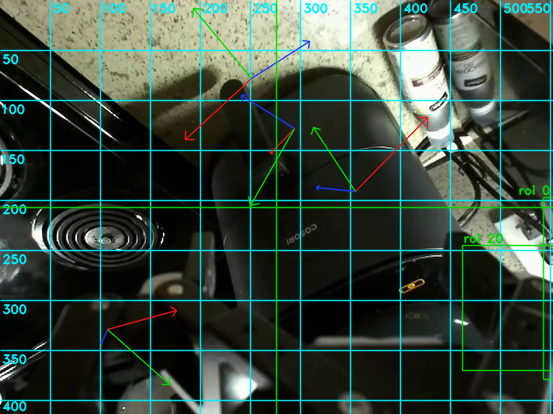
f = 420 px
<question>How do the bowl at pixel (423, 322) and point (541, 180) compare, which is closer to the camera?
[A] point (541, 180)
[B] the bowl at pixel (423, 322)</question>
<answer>B</answer>
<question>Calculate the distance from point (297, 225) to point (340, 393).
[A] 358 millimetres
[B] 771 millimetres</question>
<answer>A</answer>
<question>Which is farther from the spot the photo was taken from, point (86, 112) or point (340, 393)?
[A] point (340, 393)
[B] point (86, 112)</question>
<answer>B</answer>
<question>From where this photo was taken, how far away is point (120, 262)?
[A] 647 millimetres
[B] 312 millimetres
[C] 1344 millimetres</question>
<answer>A</answer>
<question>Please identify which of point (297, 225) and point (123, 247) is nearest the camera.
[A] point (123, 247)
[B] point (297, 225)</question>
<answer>B</answer>
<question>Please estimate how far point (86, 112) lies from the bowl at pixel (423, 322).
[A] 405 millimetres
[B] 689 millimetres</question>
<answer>A</answer>
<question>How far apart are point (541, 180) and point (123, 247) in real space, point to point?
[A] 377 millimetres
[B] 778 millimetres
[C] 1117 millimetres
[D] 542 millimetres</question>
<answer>D</answer>
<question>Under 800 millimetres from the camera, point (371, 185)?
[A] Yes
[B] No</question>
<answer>A</answer>
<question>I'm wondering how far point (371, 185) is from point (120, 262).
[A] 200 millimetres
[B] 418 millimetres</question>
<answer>B</answer>
